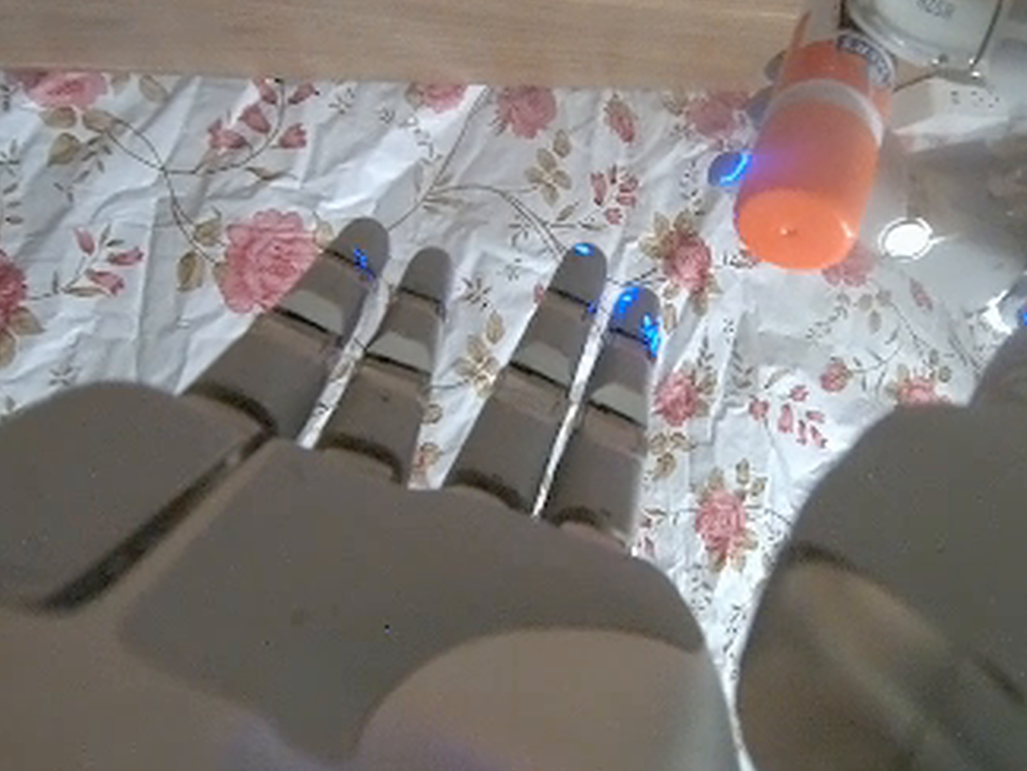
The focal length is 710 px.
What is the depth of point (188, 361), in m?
0.545
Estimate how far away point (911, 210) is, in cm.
20.0
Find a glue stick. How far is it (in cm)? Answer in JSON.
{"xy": [813, 169], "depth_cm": 15.2}
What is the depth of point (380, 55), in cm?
56.3
